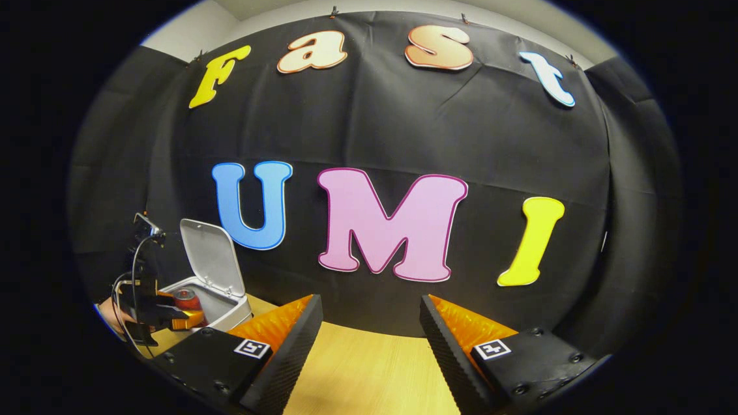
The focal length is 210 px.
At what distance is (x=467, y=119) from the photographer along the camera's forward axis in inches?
18.46

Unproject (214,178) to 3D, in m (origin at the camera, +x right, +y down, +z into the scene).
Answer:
(-0.624, -0.137, 0.658)

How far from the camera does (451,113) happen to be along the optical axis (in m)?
0.476

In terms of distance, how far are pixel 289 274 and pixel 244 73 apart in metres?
0.927

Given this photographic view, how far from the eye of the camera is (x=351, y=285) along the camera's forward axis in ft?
2.128

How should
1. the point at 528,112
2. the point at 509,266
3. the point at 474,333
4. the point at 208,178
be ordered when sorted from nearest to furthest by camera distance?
the point at 474,333, the point at 528,112, the point at 509,266, the point at 208,178

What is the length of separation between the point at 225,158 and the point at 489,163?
0.883m

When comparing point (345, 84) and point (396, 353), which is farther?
point (396, 353)

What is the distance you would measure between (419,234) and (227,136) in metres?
0.791

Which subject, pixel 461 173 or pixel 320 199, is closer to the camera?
pixel 461 173

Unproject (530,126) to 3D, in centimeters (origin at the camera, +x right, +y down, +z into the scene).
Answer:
(47.1, -27.0, 42.3)

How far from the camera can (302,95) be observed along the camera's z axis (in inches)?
21.37

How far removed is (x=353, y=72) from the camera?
1.659 feet

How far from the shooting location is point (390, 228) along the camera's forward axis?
0.570 m

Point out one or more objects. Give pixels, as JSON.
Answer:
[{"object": "wooden desktop", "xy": [364, 386]}, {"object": "bin", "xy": [225, 304]}, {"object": "can", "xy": [187, 298]}]

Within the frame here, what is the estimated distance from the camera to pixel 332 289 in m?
0.670

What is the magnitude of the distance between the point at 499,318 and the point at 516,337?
31.36 inches

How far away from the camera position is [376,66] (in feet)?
1.609
